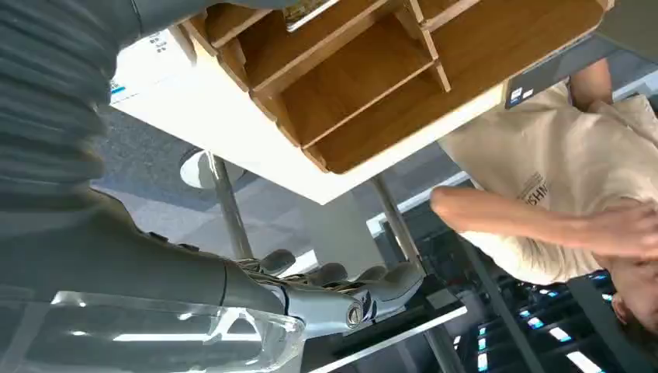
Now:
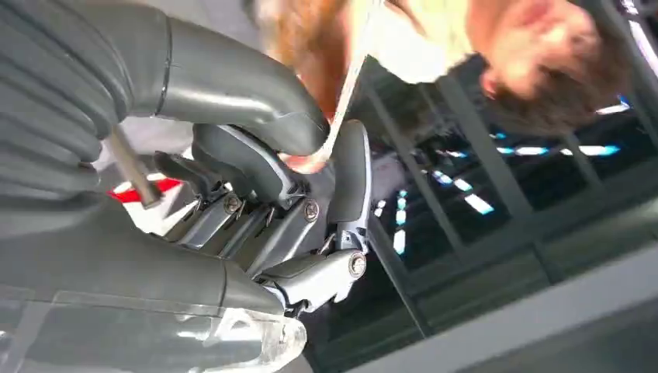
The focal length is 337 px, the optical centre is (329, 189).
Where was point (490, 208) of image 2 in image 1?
[599, 369]
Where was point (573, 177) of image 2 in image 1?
out of view
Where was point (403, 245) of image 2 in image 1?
out of view
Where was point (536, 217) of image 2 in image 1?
out of view
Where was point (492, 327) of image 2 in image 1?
out of view
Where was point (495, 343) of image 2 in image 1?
out of view
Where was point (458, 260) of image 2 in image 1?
out of view
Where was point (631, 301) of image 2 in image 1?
out of view
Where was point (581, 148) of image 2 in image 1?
out of view
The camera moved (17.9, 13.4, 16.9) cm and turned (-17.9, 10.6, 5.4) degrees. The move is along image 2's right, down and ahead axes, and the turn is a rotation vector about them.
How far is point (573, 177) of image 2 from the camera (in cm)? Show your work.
In image 1: out of view, so can't triangulate
Estimated depth ~ 295.9 cm
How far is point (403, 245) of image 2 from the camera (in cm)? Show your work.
In image 1: out of view, so can't triangulate
Estimated depth ~ 339.3 cm
